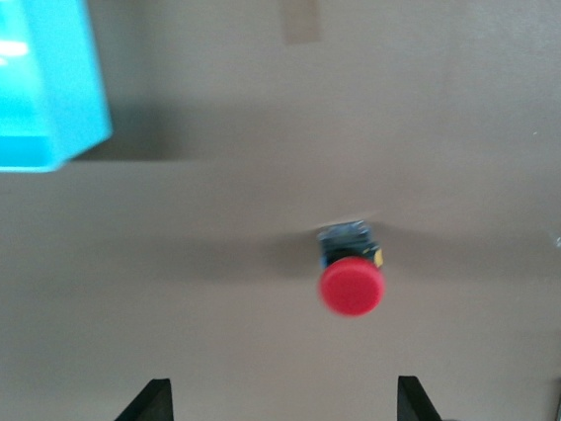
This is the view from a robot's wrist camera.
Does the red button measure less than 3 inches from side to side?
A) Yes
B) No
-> A
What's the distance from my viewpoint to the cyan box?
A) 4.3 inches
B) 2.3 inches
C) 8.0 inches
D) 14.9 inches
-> C
